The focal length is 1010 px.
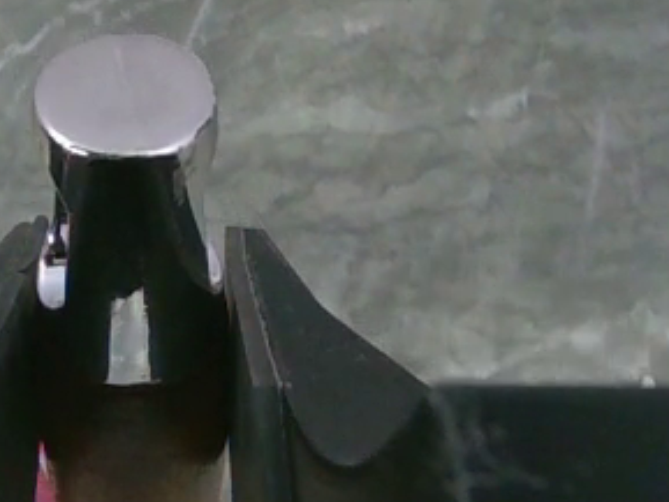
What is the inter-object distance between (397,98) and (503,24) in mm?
37

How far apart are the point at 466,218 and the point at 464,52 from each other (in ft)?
0.157

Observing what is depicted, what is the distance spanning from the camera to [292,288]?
0.382 feet

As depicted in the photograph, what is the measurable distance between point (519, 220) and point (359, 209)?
1.72 inches

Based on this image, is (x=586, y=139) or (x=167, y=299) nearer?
(x=167, y=299)

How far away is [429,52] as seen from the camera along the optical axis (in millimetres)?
293

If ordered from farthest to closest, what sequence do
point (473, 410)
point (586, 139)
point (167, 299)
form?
point (586, 139) → point (167, 299) → point (473, 410)

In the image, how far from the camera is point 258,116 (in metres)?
0.297

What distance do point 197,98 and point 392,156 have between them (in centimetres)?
19.3

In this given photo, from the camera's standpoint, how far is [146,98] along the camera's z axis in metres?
0.100

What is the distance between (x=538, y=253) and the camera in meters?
0.286

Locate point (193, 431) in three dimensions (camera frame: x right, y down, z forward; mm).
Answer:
(-18, 22, 126)

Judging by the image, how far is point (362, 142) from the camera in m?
0.293

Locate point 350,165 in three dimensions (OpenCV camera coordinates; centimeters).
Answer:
(0.4, -2.5, 29.3)

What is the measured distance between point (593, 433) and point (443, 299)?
0.830 feet

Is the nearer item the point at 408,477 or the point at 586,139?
the point at 408,477

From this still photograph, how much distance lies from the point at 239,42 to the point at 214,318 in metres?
0.195

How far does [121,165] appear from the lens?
3.83 inches

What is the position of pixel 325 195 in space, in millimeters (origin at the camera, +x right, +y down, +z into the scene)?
(-3, -16, 294)

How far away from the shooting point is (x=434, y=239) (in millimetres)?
289

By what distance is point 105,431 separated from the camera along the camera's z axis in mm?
122

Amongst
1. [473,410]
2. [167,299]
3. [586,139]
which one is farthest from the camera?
[586,139]
